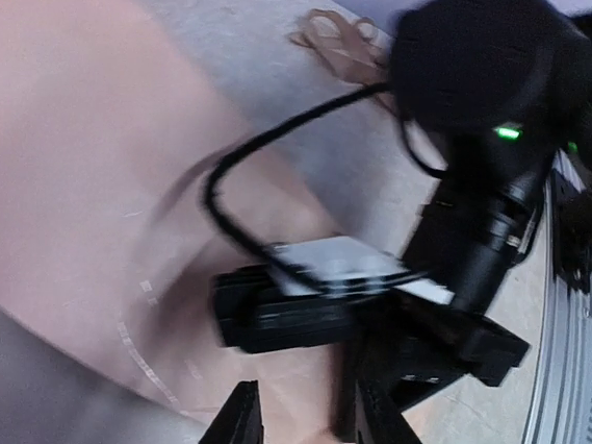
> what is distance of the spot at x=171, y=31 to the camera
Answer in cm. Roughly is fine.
33 cm
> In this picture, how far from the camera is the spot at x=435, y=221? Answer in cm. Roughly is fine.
17 cm
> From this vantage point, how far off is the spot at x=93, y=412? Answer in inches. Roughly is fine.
6 in
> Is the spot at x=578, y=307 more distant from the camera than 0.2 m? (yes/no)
yes
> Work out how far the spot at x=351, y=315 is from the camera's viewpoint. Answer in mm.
139 mm
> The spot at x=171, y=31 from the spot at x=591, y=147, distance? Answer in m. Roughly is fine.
0.37 m
